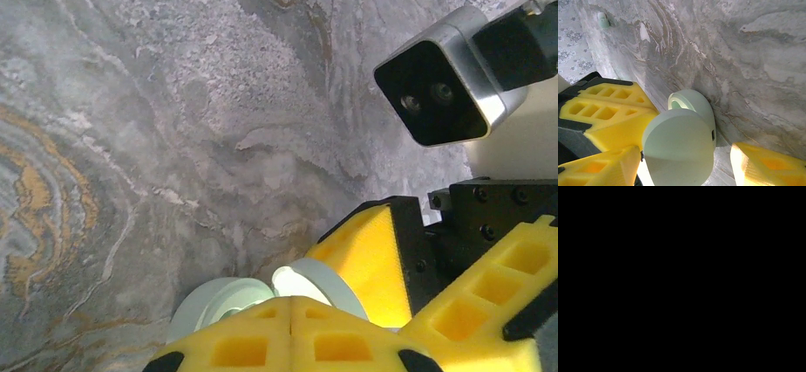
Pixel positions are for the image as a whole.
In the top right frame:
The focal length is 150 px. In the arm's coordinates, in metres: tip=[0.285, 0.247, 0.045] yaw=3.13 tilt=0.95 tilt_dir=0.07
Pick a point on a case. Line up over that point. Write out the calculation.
Case: at (693, 104)
Spot straight below the gripper: (684, 150)
Error right in the image ≈ -0.009 m, ignoring height (the point only appears right of the landing spot because of the viewpoint)
Error up in the image ≈ 0.022 m
Image right, in the arm's axes = (cos(yaw), sin(yaw)) = (cos(3.13), sin(3.13)) = (-1.000, 0.012)
Image up, in the arm's axes = (-sin(yaw), cos(yaw)) = (-0.012, -1.000)
Move = error right · image right + error up · image up = -0.009 · (-1.000, 0.012) + 0.022 · (-0.012, -1.000) = (0.009, -0.022) m
Goal = tip + move = (0.285, 0.247) + (0.009, -0.022) = (0.294, 0.225) m
Length of the move = √(0.009² + (-0.022)²) = 0.024 m
Lined up before the move (within 0.02 m)? 0.024 ≥ 0.02, so no
